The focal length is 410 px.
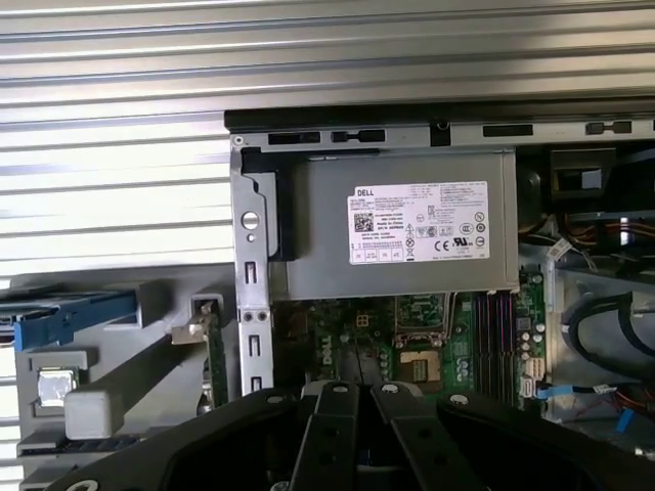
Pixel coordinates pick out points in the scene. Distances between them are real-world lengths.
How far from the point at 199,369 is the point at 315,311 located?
0.402 feet

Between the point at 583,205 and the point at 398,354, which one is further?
the point at 398,354

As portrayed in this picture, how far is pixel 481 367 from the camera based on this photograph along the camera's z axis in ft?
1.206

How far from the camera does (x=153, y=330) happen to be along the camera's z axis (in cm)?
37.4

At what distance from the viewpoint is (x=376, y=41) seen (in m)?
0.366

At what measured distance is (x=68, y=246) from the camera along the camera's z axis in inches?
14.78

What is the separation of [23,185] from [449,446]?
0.435 metres

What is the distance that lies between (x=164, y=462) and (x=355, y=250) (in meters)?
0.155

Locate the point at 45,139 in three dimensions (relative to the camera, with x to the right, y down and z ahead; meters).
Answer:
(-0.262, -0.103, 0.370)

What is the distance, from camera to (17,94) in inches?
14.48

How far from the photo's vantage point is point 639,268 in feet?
1.030

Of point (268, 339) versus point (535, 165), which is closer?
point (268, 339)

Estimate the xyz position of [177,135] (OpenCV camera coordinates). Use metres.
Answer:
(-0.139, -0.106, 0.371)

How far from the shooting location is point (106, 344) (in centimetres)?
37.2

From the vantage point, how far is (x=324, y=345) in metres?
0.369

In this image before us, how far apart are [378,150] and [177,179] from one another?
230 millimetres

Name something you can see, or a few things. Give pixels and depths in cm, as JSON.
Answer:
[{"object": "power supply", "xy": [399, 225], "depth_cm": 22.3}]

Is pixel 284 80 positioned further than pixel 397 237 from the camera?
Yes
